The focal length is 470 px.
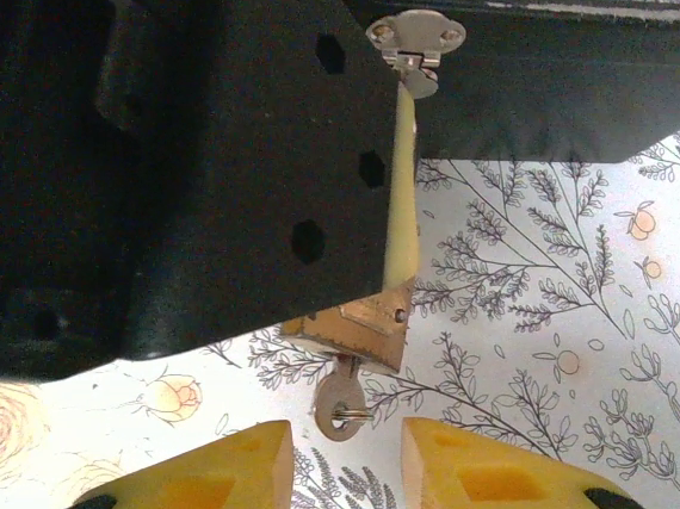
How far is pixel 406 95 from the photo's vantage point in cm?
7.9

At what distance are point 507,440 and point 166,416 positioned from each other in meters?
0.12

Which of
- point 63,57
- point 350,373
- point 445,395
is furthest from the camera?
point 445,395

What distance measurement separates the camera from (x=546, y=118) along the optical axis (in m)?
0.15

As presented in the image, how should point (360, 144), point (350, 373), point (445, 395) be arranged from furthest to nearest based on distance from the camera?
point (445, 395) → point (350, 373) → point (360, 144)

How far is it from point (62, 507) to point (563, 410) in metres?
0.18

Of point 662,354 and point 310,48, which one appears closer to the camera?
point 310,48

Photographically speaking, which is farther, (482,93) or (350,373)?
(482,93)

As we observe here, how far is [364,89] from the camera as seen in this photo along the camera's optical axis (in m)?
0.07

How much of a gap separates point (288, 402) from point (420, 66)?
4.51 inches

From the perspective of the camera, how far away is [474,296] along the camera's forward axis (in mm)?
177

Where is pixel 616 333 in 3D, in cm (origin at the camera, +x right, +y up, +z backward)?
(10.9, -3.1, -18.1)

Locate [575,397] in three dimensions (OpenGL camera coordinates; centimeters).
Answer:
(8.9, -5.4, -17.4)

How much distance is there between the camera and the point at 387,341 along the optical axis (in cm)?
9.8

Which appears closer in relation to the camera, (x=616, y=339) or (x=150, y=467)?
(x=150, y=467)

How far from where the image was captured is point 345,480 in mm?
158

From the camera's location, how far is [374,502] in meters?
0.16

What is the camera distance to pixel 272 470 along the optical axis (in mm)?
70

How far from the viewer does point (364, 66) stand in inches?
2.80

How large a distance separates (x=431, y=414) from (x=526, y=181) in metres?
0.10

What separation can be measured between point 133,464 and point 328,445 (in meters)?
0.07

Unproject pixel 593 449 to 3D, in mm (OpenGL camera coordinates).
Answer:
(95, -73, -170)

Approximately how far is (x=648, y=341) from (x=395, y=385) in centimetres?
10.4
